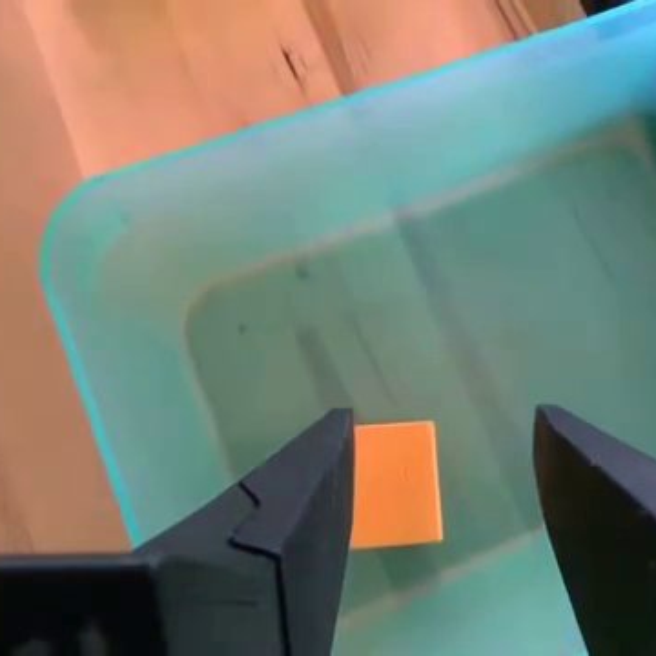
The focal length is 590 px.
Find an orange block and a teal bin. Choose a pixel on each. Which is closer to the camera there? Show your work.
Orange block: at (396, 463), depth ~ 15.2 cm
Teal bin: at (591, 225), depth ~ 20.2 cm
Depths: 15.2 < 20.2
Closer: orange block
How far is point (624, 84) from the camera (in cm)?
17.9
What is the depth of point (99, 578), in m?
0.035
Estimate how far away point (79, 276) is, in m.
0.124
